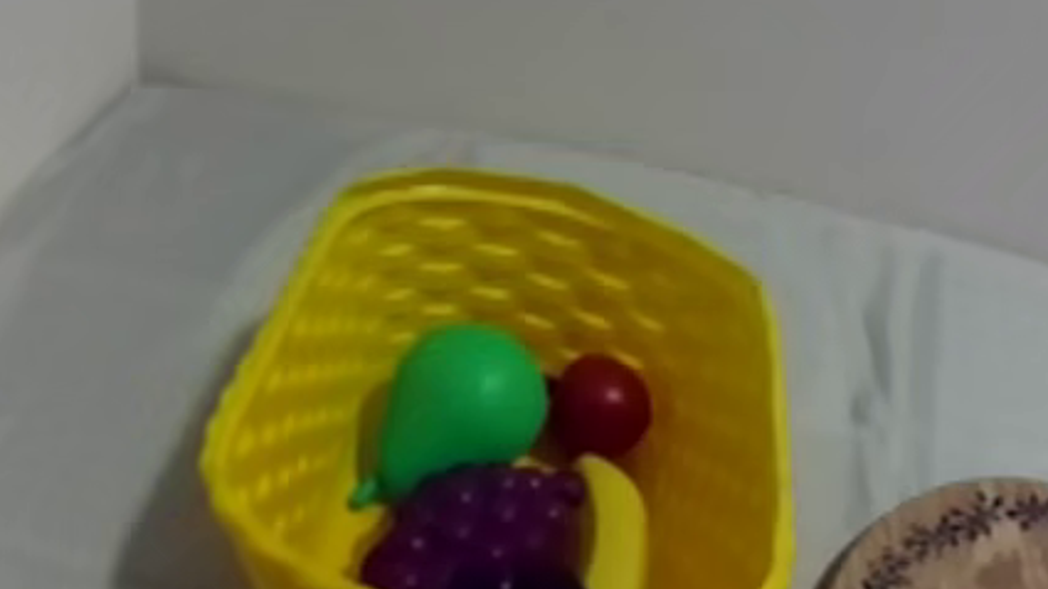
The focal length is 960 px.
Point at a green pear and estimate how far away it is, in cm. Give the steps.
Pixel: (457, 402)
Edges: (374, 429), (539, 371)
Apparent size = √((539 − 374)² + (429 − 371)²) = 175 px
Physical size ≈ 7.5 cm
Distance from the camera = focal length × physical size ÷ apparent size = 960 × 7.5 ÷ 175 = 41.1 cm
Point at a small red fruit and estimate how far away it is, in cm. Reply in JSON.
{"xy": [600, 402], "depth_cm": 42.5}
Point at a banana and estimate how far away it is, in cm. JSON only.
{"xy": [615, 540], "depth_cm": 37.0}
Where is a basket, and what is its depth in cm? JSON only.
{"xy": [299, 385], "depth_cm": 36.0}
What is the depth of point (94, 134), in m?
0.630
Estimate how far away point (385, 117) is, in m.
0.692
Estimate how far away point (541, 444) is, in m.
0.438
